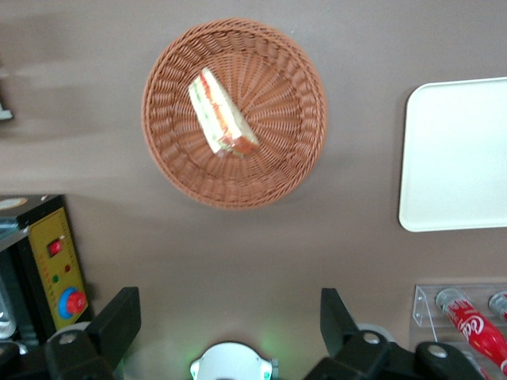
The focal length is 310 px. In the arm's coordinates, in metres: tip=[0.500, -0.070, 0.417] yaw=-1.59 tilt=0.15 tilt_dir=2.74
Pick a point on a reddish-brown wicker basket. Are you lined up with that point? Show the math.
Reddish-brown wicker basket: pixel (270, 78)
Where the gripper would land: (259, 156)
Gap right in the image ≈ 0.020 m
Gap up in the image ≈ 0.129 m
Image right, in the arm's axes = (cos(yaw), sin(yaw)) = (cos(-1.59), sin(-1.59)) = (-0.019, -1.000)
Image up, in the arm's axes = (-sin(yaw), cos(yaw)) = (1.000, -0.019)
Move = gap right × image right + gap up × image up = 0.020 × (-0.019, -1.000) + 0.129 × (1.000, -0.019) = (0.129, -0.022) m
Target = tip + move = (0.500, -0.070) + (0.129, -0.022) = (0.629, -0.092) m
Distance to move = √(0.129² + (-0.022)²) = 0.131 m
Lined up (within 0.02 m)? 0.131 ≥ 0.02, so no
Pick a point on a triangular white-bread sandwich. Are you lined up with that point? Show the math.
Triangular white-bread sandwich: pixel (227, 132)
Where the gripper would land: (259, 156)
Gap right in the image ≈ -0.039 m
Gap up in the image ≈ 0.054 m
Image right, in the arm's axes = (cos(yaw), sin(yaw)) = (cos(-1.59), sin(-1.59)) = (-0.019, -1.000)
Image up, in the arm's axes = (-sin(yaw), cos(yaw)) = (1.000, -0.019)
Move = gap right × image right + gap up × image up = -0.039 × (-0.019, -1.000) + 0.054 × (1.000, -0.019) = (0.055, 0.038) m
Target = tip + move = (0.500, -0.070) + (0.055, 0.038) = (0.555, -0.032) m
Distance to move = √(0.055² + 0.038²) = 0.067 m
Lined up (within 0.02 m)? 0.067 ≥ 0.02, so no
